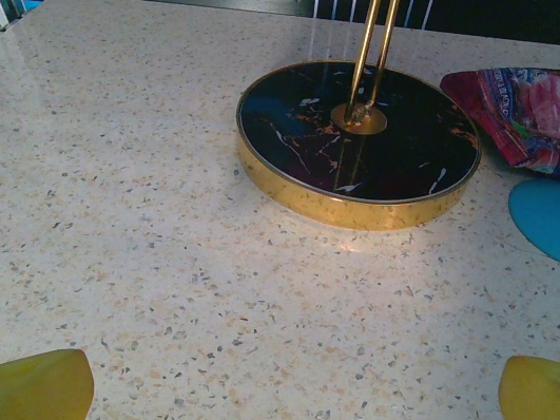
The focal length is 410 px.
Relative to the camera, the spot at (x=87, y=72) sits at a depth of 0.32 m.
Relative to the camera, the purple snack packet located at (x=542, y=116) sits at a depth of 0.27 m.
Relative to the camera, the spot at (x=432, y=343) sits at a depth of 0.18 m.
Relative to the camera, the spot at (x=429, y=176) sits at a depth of 0.23 m.
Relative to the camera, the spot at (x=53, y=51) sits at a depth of 0.34 m.
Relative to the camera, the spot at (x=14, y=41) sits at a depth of 0.35 m.
